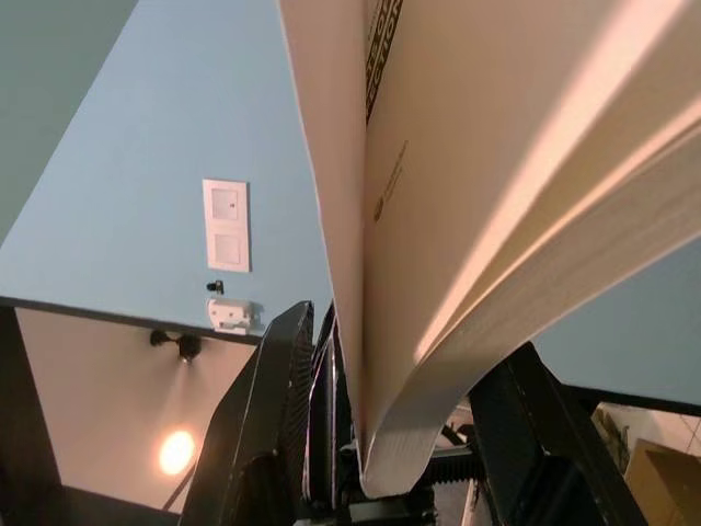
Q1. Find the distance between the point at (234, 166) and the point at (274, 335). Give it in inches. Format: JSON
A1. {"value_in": 27.2}

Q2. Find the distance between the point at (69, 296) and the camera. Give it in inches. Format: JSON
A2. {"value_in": 34.0}

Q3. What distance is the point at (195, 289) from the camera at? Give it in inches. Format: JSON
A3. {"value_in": 31.6}

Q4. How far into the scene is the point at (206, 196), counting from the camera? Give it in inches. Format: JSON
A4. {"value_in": 29.6}

